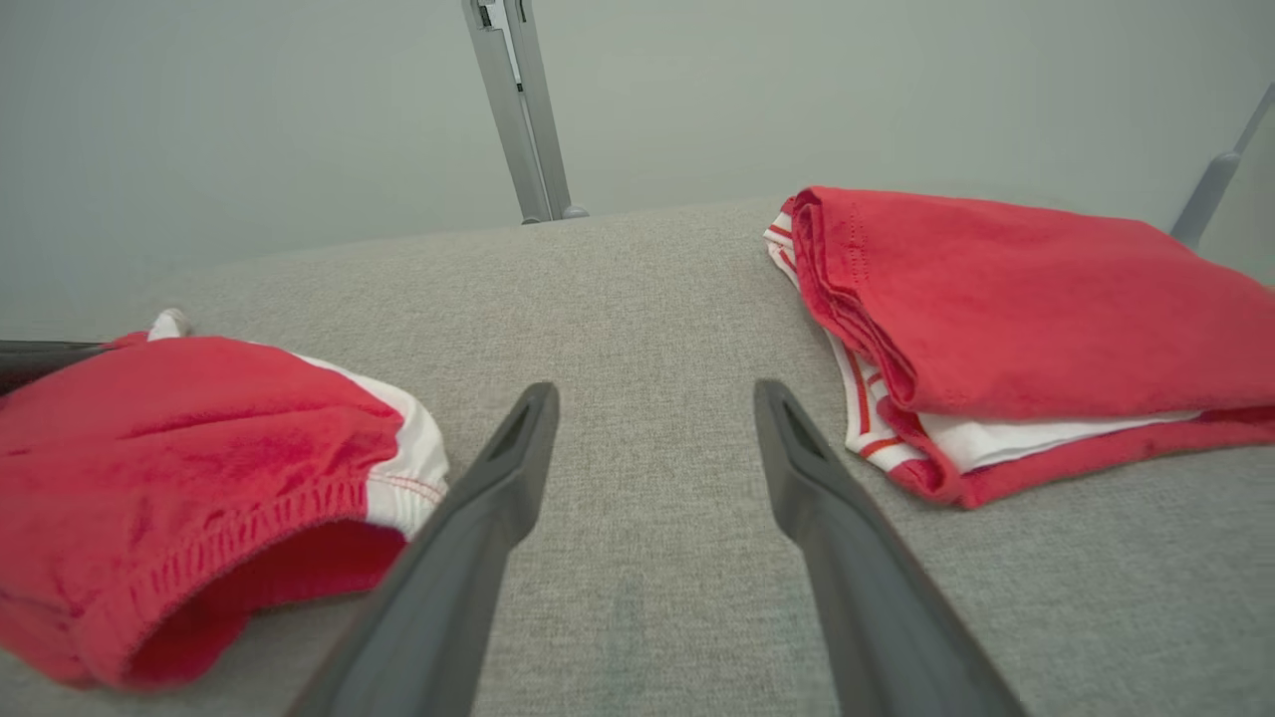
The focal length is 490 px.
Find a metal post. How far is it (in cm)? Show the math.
Location: (519, 110)
Endpoints: (493, 116), (550, 101)
Apparent span = sqrt((550 - 493)^2 + (116 - 101)^2) = 59 px
Actual span: about 7.5 cm
Distance = focal length * actual span / apparent span = 490 * 7.5 / 59 = 62.3 cm
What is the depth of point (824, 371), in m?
0.209
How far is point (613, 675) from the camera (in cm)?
13.4
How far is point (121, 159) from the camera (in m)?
0.622
